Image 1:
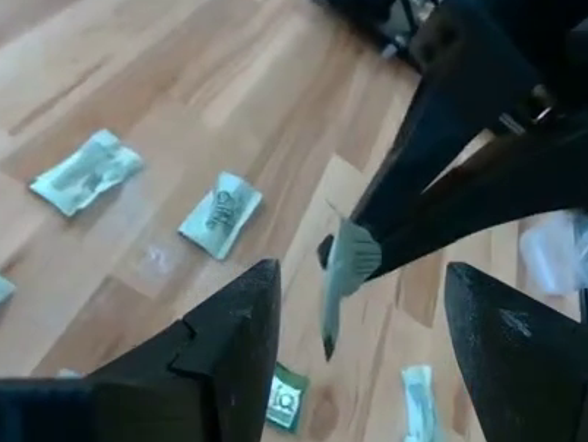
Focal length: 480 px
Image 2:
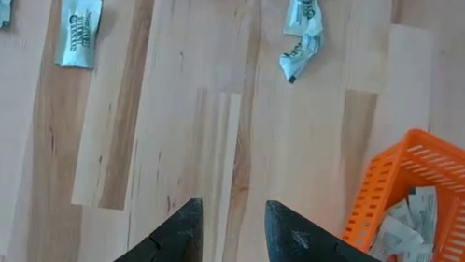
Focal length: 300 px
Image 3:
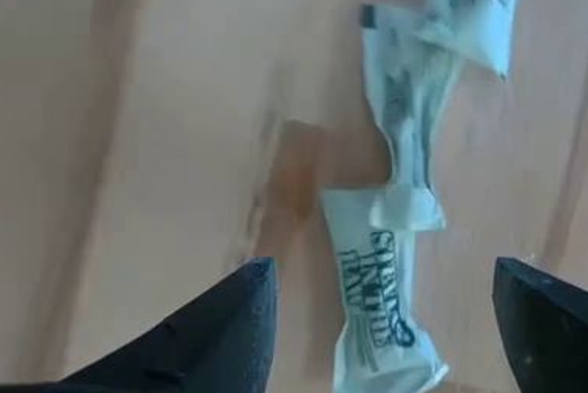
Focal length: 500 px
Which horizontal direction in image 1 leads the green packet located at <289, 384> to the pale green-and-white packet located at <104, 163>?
Left
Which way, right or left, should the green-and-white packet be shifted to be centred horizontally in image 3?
Left
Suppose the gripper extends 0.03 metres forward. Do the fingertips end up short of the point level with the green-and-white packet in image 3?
No
